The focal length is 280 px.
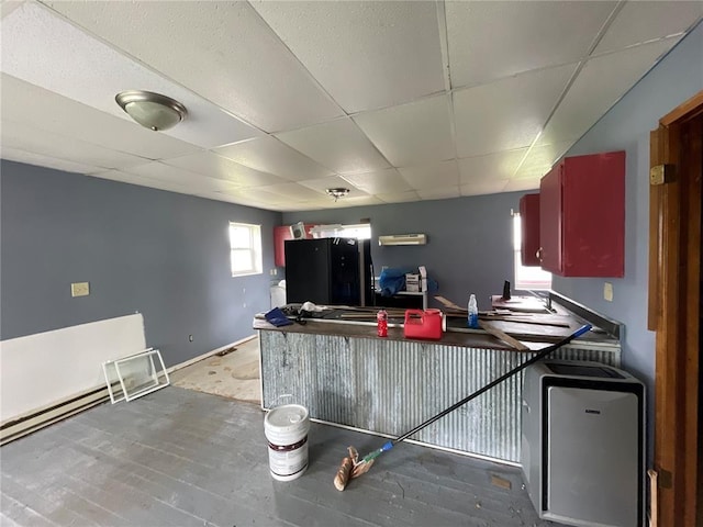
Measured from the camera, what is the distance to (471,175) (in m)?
3.44

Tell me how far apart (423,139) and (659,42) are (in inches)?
51.9

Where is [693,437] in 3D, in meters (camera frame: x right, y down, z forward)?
(1.63, 0.83, 1.34)

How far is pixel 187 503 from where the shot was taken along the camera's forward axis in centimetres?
174

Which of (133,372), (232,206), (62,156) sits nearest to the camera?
(62,156)

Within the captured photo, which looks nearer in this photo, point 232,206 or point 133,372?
point 133,372

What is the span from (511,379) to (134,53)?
110 inches

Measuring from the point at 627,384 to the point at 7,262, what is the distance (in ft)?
15.2

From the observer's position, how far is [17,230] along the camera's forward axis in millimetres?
2570

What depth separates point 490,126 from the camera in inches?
82.4

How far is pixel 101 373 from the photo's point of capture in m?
3.19

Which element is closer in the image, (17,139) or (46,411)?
(17,139)

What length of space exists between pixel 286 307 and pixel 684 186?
110 inches

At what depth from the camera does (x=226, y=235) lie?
4.86 metres

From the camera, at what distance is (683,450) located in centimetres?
137

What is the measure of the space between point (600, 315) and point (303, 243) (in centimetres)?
254

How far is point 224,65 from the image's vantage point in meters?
1.33

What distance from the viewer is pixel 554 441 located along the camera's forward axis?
150 centimetres

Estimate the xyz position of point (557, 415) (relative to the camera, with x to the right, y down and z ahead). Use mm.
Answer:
(1088, 804, 1485)

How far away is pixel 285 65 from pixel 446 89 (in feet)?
2.92

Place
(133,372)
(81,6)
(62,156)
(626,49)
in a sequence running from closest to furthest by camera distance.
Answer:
(81,6) → (626,49) → (62,156) → (133,372)

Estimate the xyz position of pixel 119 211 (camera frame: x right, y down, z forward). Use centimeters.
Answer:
(-278, -62, 336)

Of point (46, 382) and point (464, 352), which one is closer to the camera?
point (464, 352)
